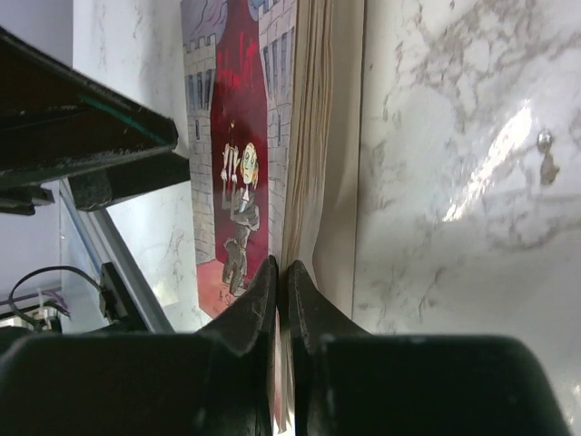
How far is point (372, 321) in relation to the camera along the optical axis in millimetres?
149

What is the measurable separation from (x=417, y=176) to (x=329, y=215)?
38 mm

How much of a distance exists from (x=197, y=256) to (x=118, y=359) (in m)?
0.207

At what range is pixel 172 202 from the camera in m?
0.270

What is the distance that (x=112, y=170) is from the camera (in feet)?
0.735

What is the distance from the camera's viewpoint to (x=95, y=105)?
14.6 cm

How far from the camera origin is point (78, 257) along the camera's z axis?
1.675ft

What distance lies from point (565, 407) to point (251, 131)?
0.148 m

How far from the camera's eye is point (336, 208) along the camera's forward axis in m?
0.144

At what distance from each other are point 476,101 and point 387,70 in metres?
0.034

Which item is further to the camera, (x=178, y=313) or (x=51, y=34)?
(x=51, y=34)

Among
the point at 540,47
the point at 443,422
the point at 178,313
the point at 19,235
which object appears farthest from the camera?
the point at 19,235

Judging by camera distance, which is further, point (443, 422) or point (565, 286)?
point (565, 286)

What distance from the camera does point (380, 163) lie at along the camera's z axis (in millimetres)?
134

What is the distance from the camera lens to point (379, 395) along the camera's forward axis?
3.1 centimetres

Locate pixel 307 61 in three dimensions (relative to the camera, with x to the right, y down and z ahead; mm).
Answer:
(7, -57, 129)

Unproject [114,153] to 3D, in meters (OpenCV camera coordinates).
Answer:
(-0.072, -0.027, 0.146)
